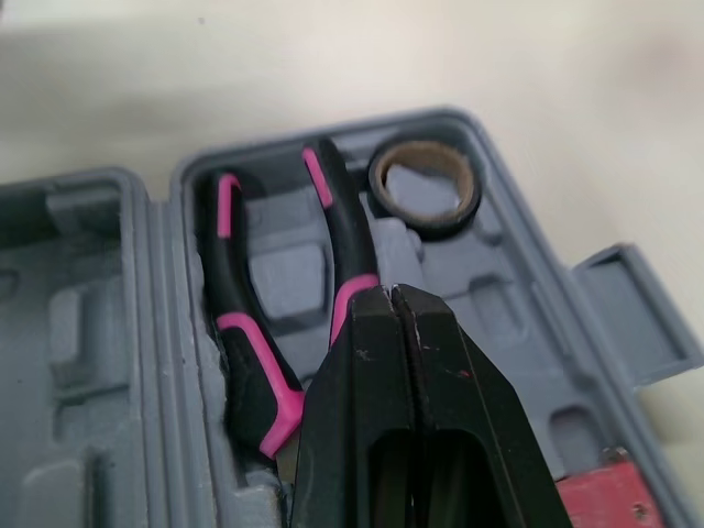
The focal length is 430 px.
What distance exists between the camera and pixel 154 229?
14.1 cm

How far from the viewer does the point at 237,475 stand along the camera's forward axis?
0.115m

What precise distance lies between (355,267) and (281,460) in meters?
0.058

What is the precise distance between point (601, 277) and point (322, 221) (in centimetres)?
9.6

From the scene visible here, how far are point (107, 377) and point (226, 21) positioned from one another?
0.186 meters

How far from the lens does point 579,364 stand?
0.415 feet

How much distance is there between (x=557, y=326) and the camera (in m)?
0.134

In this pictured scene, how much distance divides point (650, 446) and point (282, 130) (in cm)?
17.0

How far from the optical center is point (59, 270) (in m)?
0.144

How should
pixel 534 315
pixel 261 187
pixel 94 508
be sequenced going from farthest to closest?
pixel 261 187
pixel 534 315
pixel 94 508

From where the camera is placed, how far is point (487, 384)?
0.064 metres

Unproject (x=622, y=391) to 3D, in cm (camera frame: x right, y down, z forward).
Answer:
(7.5, 3.6, 12.0)

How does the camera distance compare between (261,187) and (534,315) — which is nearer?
(534,315)

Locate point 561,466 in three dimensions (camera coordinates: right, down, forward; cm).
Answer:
(5.8, 5.8, 12.1)

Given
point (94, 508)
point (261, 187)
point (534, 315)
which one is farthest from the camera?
point (261, 187)

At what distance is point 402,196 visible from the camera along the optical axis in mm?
164

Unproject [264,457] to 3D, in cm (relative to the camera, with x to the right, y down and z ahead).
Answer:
(-2.5, 5.3, 11.7)

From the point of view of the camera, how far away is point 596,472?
0.114m

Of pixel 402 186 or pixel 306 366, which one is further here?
pixel 402 186

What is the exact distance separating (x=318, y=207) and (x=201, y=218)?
4.2 cm

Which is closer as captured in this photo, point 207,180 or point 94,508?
point 94,508

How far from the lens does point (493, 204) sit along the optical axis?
0.526 ft

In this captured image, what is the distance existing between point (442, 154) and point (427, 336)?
115mm
